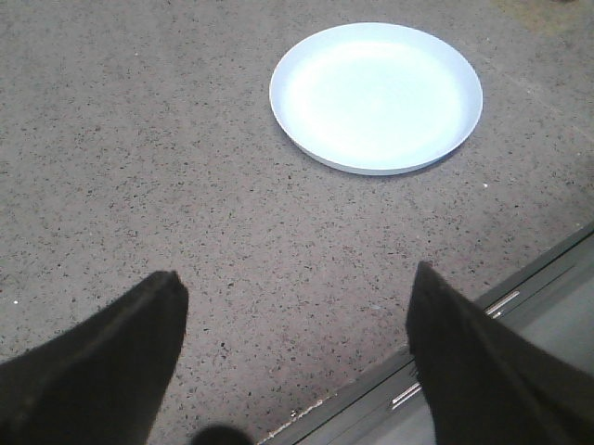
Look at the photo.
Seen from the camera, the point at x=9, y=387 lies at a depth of 0.07m.
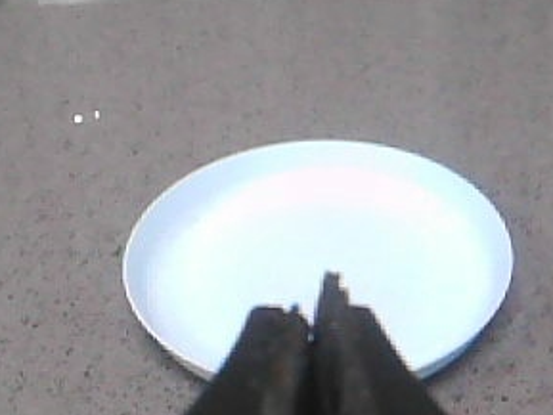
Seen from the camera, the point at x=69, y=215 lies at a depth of 0.52m.
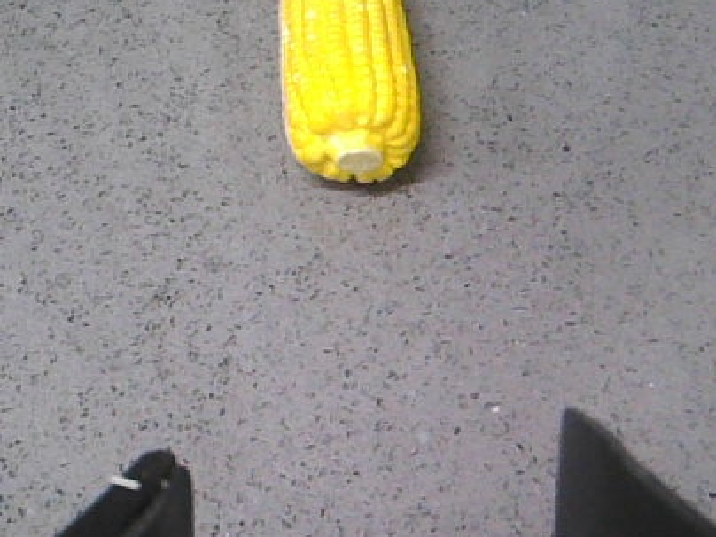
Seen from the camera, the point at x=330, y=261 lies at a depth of 0.32m.
